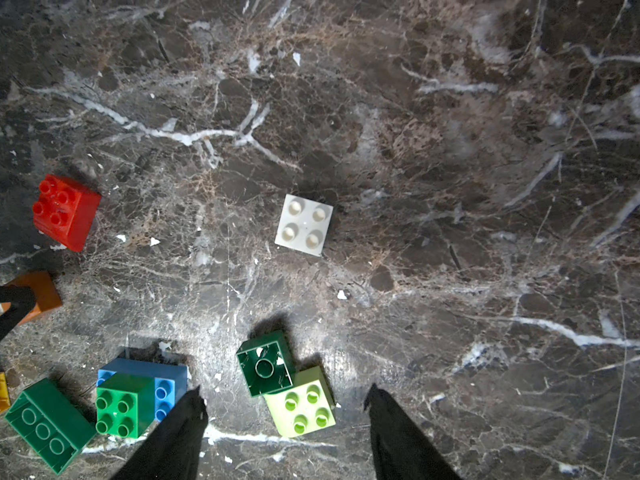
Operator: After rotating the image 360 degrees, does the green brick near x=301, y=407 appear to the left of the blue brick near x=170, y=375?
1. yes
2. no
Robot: 2. no
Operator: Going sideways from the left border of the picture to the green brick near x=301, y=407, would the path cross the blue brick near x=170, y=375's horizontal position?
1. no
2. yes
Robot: 2. yes
